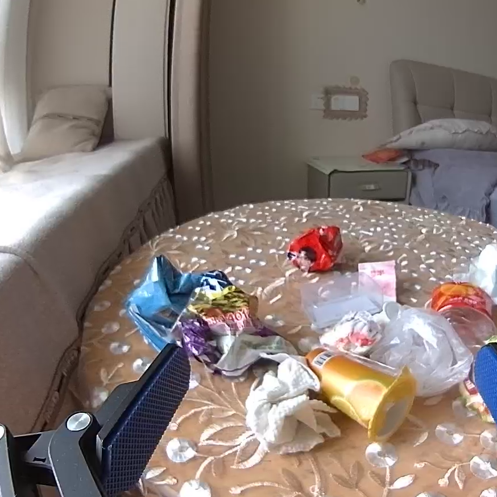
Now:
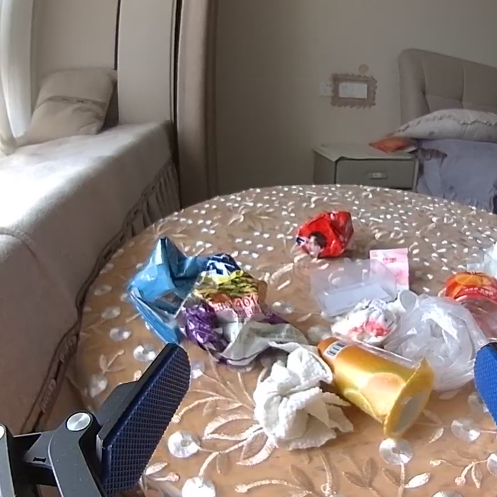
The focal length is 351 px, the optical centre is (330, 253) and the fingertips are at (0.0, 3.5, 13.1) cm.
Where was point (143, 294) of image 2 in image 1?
[141, 309]
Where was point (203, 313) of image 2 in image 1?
[197, 327]
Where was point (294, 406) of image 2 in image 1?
[282, 413]
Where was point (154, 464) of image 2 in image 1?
[153, 469]
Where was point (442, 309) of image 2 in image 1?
[422, 319]
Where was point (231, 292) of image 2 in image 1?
[223, 307]
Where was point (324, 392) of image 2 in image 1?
[311, 399]
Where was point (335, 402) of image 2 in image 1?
[322, 409]
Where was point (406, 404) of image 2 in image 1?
[389, 409]
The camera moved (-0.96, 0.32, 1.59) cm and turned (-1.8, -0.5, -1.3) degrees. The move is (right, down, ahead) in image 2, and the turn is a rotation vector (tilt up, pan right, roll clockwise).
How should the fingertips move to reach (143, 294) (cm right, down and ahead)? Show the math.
Same point in image 1: (141, 309)
Lens distortion: too large to triangulate
Depth ≈ 29.8 cm
Right of the camera ≈ -17.8 cm
Down from the camera ≈ 3.9 cm
Offset = (right, down, depth) - fingertips = (-17.8, 3.9, 29.8) - (0.0, 3.5, 13.1) = (-17.8, 0.4, 16.7) cm
If I closed now, would that point be between the fingertips? no
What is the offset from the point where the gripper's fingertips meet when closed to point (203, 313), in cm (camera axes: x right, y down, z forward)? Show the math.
Same point in image 1: (197, 327)
Lens distortion: too large to triangulate
Depth ≈ 26.6 cm
Right of the camera ≈ -10.2 cm
Down from the camera ≈ 4.8 cm
Offset = (right, down, depth) - fingertips = (-10.2, 4.8, 26.6) - (0.0, 3.5, 13.1) = (-10.2, 1.3, 13.5) cm
If I closed now, would that point be between the fingertips? no
